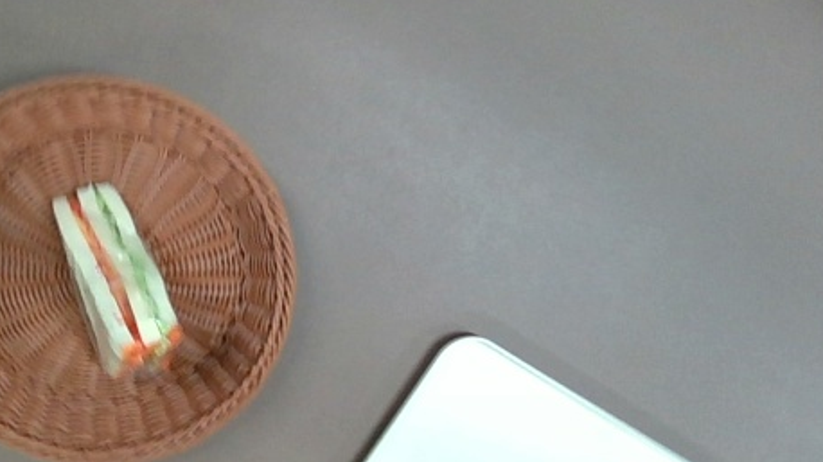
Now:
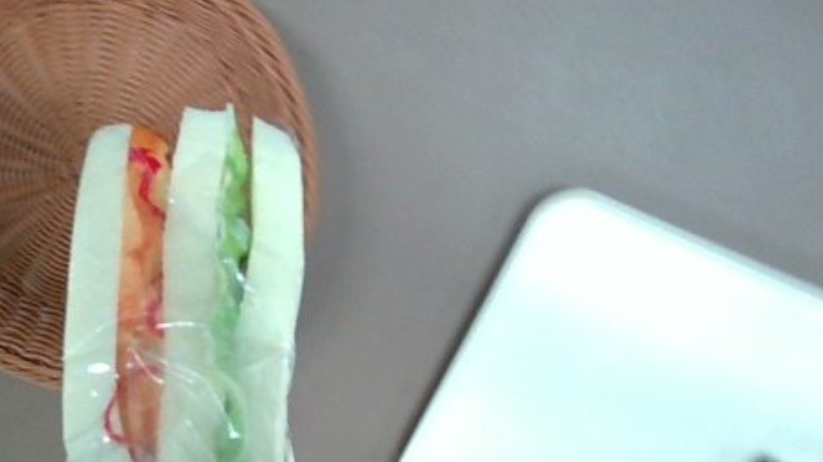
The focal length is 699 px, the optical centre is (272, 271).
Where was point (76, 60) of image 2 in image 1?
[101, 180]
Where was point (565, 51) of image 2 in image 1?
[479, 231]
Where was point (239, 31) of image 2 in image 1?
[251, 189]
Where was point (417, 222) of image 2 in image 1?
[355, 343]
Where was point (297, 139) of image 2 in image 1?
[283, 276]
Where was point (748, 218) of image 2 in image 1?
[586, 366]
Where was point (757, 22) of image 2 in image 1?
[605, 232]
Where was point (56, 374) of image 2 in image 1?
[44, 447]
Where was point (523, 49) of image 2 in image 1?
[450, 225]
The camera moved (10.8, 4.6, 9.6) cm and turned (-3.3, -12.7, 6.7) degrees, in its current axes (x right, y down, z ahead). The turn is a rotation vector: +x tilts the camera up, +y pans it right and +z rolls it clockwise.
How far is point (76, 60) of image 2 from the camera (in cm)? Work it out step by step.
In image 1: (101, 180)
Lens distortion: small
With the camera's turn undone = (101, 180) rotated by (3.3, 12.7, -6.7) degrees = (247, 153)
Shift in x = 247 − 76 = 171 px
Pixels from centre = 247 − 272 = -25 px
Depth = (focal length × move right − pixels from centre × move ahead) ÷ shift = (699 × 10.8 − (-25) × 9.6) ÷ 171 = (7549.2 − (-240)) ÷ 171 = 7789.2 ÷ 171 = 45.6 cm
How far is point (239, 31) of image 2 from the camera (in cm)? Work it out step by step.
In image 1: (251, 189)
Lens distortion: small
With the camera's turn undone = (251, 189) rotated by (3.3, 12.7, -6.7) degrees = (396, 140)
Shift in x = 396 − 239 = 157 px
Pixels from centre = 396 − 272 = 124 px
Depth = (focal length × move right − pixels from centre × move ahead) ÷ shift = (699 × 10.8 − 124 × 9.6) ÷ 157 = (7549.2 − 1190.4) ÷ 157 = 6358.8 ÷ 157 = 40.5 cm
